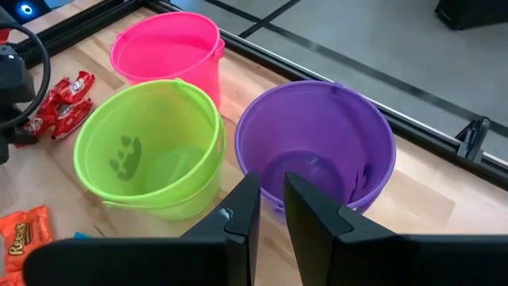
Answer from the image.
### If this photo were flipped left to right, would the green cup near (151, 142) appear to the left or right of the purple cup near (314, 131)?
Right.

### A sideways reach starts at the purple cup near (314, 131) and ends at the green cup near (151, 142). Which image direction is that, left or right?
Left.

